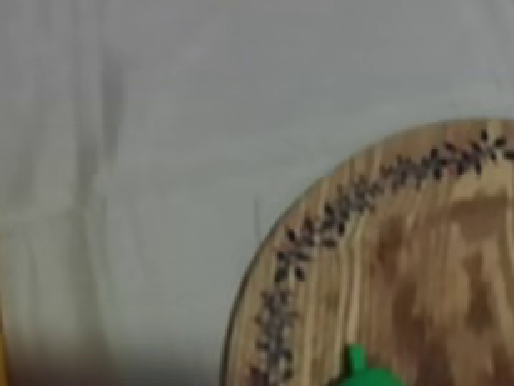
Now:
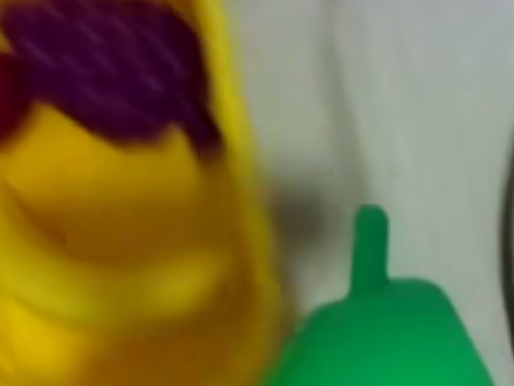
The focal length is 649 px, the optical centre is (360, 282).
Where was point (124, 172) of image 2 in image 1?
out of view
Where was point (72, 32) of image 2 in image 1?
out of view
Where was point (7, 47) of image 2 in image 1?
out of view
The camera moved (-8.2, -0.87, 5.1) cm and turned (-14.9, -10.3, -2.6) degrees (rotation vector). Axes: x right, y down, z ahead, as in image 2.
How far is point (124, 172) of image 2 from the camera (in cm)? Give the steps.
Match in image 1: out of view, so can't triangulate
Depth by eye ≈ 31.5 cm
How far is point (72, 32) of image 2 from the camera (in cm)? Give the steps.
Match in image 1: out of view, so can't triangulate
Depth by eye ≈ 27.5 cm
